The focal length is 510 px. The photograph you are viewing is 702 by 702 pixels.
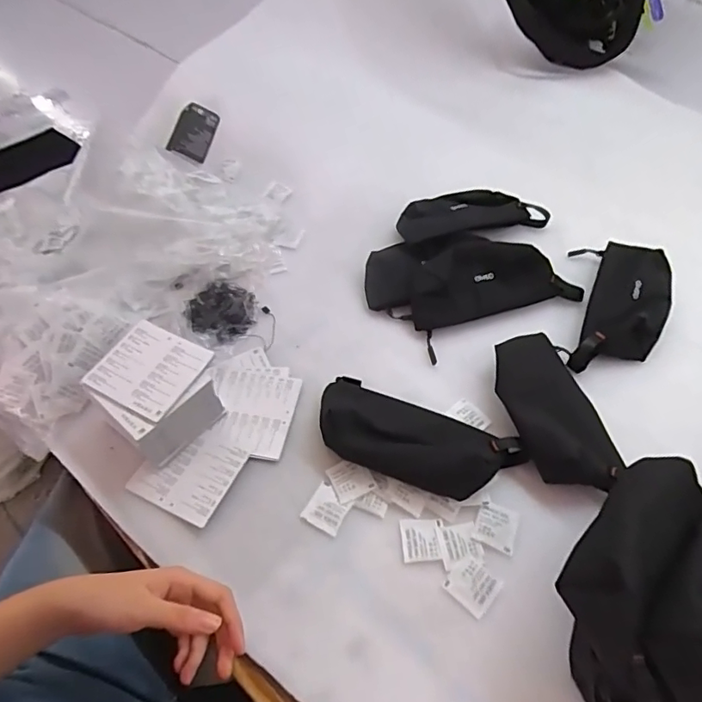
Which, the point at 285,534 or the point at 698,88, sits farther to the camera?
the point at 698,88

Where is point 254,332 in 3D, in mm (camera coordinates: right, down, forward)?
(-120, -23, 634)

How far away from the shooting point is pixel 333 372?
1.929 feet

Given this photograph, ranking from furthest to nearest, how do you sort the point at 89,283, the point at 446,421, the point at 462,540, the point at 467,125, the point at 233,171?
the point at 467,125 → the point at 233,171 → the point at 89,283 → the point at 446,421 → the point at 462,540

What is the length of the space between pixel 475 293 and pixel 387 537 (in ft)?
1.058

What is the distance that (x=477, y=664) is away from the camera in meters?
0.426

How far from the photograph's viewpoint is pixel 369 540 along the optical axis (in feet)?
1.581

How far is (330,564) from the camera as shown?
471 mm

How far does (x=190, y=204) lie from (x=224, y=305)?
0.205m

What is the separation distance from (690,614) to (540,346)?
0.327 m

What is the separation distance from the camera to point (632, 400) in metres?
0.577

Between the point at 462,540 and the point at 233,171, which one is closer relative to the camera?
the point at 462,540

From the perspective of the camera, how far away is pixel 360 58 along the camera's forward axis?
1.156 m

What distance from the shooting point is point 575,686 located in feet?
1.361

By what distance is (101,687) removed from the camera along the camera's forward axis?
0.443 m

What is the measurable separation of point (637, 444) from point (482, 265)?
269 millimetres

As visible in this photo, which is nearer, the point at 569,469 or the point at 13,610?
the point at 13,610

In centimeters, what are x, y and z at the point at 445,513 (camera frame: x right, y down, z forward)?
(9.2, 15.8, 49.7)

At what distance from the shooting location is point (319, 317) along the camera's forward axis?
0.652 meters

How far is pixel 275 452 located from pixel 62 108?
2.917ft

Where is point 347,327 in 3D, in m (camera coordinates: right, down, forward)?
(-0.004, -0.030, 0.639)

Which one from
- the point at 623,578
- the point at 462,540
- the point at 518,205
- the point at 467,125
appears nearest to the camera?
the point at 623,578

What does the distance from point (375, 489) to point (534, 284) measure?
0.340m
